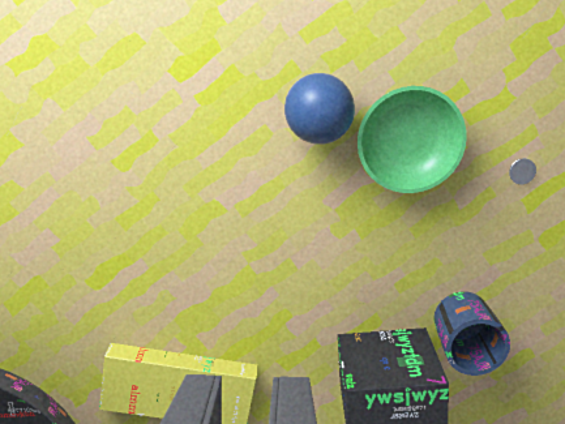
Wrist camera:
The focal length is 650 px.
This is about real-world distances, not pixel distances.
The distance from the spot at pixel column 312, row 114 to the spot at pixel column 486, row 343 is 25 centimetres.
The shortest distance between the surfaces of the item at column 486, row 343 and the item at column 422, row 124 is 10 centimetres.
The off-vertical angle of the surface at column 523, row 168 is 90 degrees.
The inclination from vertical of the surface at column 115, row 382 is 90 degrees.
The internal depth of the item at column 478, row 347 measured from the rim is 5 centimetres.
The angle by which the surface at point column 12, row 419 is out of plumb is 90 degrees.
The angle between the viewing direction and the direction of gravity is 20 degrees.
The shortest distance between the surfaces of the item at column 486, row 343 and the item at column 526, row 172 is 10 centimetres.
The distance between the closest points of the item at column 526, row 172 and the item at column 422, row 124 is 5 centimetres.
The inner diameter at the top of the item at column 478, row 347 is 4 centimetres.
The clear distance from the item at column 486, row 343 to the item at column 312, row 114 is 17 centimetres.
